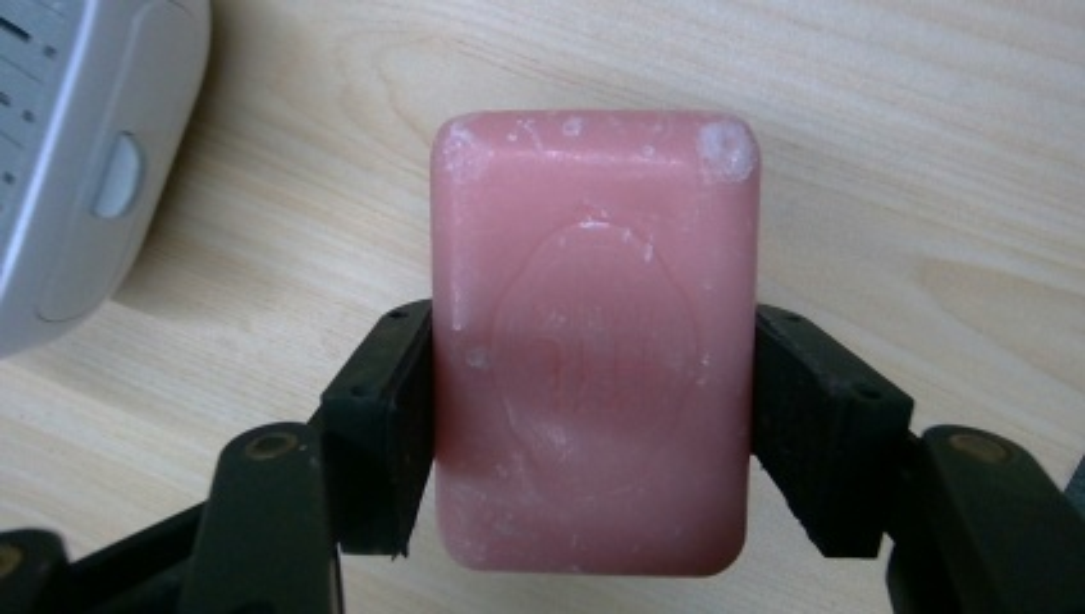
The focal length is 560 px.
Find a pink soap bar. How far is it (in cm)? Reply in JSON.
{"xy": [597, 203], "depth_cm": 8.1}
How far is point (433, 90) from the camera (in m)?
0.159
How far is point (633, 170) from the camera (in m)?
0.080
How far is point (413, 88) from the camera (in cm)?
16.0
